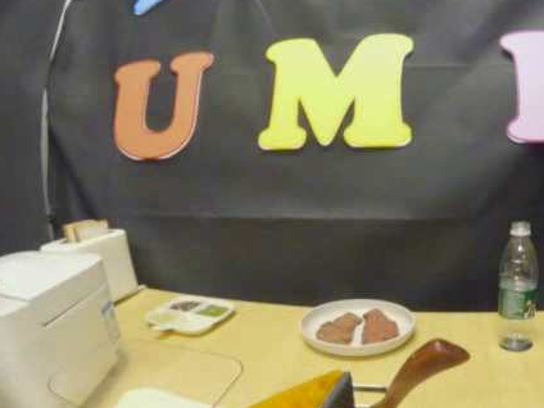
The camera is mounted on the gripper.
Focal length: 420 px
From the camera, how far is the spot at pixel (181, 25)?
39.9 inches.

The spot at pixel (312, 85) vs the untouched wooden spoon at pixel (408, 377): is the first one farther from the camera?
Yes.

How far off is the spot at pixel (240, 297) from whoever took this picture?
40.0 inches.

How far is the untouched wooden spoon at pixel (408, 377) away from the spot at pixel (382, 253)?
24.2 inches.

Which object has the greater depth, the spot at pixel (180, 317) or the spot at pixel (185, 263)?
The spot at pixel (185, 263).

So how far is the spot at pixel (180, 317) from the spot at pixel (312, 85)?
25.2 inches.

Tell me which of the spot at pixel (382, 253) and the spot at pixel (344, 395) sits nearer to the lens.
The spot at pixel (344, 395).

